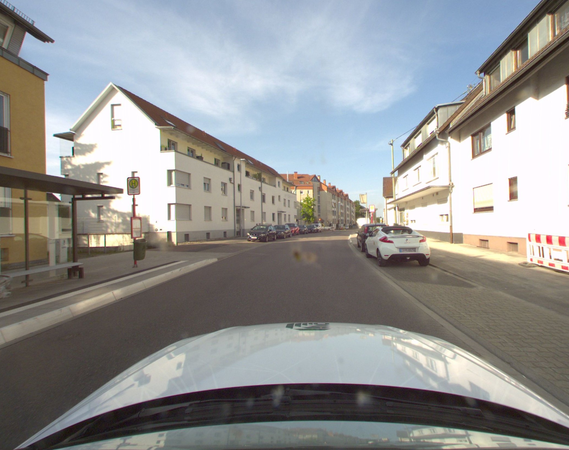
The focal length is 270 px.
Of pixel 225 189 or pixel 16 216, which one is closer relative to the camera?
pixel 16 216

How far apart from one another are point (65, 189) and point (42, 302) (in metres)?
3.60

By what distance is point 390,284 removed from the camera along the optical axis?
20.4 feet

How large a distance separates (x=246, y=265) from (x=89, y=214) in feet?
66.6

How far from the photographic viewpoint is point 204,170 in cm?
2609

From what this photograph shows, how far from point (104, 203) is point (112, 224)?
1.87 metres

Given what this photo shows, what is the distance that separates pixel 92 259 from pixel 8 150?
4.83 metres

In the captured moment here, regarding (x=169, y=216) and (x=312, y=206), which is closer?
(x=169, y=216)

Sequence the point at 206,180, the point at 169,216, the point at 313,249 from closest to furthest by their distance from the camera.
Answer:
the point at 313,249 < the point at 169,216 < the point at 206,180

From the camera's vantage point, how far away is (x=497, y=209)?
11.0m

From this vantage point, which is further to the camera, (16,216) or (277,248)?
(277,248)

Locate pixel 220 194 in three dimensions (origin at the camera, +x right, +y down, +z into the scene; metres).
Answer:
(-6.60, -3.17, 28.66)

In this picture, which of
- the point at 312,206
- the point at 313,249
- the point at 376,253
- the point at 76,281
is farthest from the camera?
the point at 312,206

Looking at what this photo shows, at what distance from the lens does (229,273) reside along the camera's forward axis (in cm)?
841

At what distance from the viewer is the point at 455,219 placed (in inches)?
563

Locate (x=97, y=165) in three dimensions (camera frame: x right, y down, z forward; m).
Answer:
(-15.62, -4.92, 23.57)

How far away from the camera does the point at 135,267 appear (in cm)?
961

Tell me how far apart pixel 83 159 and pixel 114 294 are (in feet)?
76.1

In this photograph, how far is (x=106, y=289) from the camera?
20.1 feet

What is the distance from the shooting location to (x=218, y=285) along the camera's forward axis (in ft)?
22.4

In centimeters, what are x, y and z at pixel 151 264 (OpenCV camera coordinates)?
(-481, 142, 1013)

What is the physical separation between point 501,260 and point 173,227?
70.5 feet

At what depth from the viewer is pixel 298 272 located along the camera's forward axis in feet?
27.1
